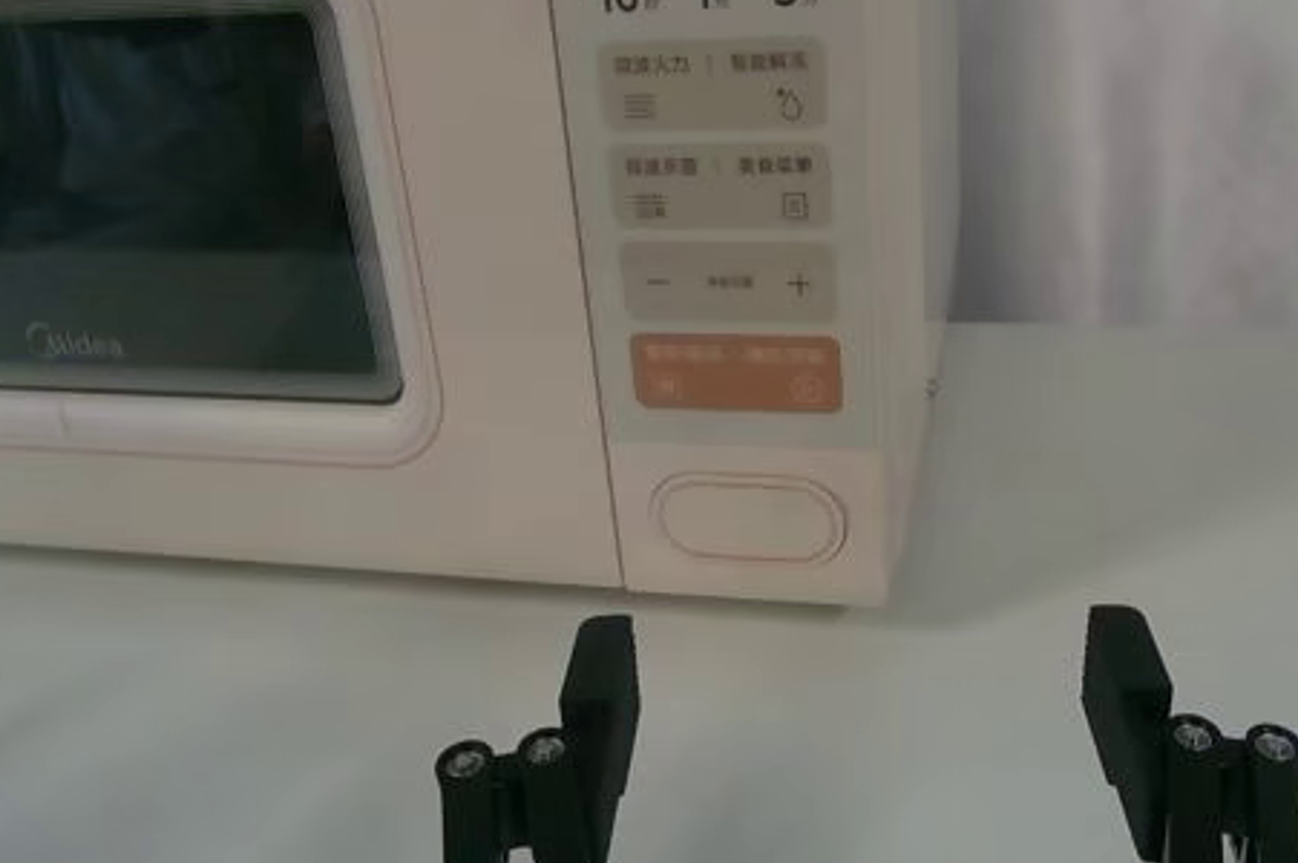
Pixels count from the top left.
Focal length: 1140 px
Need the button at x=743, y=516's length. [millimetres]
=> 57
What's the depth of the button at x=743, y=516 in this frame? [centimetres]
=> 32.4
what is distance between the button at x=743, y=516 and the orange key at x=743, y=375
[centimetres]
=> 4.5
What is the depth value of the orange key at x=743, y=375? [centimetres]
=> 30.8
